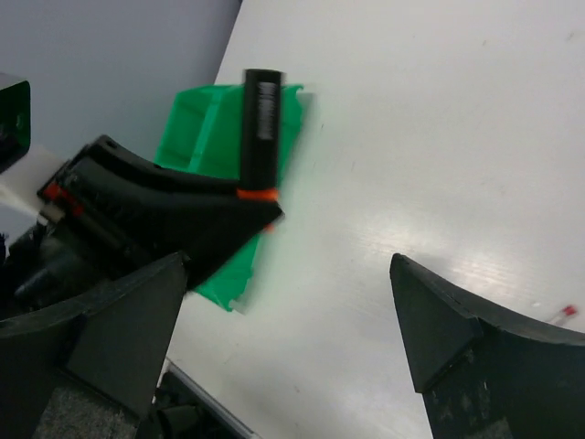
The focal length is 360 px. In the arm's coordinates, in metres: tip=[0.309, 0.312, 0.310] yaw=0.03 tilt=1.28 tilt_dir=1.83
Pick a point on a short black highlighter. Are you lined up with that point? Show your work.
Short black highlighter: pixel (260, 128)
Going straight down, the gripper lands at: (462, 309)
Gap right in the picture ≈ -0.039 m
Gap up in the picture ≈ 0.089 m
Picture right, in the arm's axes = (cos(yaw), sin(yaw)) = (cos(0.03), sin(0.03)) = (1.000, 0.030)
Picture up, in the arm's axes = (-sin(yaw), cos(yaw)) = (-0.030, 1.000)
Move = gap right · picture right + gap up · picture up = -0.039 · (1.000, 0.030) + 0.089 · (-0.030, 1.000) = (-0.042, 0.088) m
Target = tip + move = (0.309, 0.312) + (-0.042, 0.088) = (0.267, 0.400) m
Distance to move = √((-0.042)² + 0.088²) = 0.098 m
Lined up (within 0.02 m)? 0.098 ≥ 0.02, so no
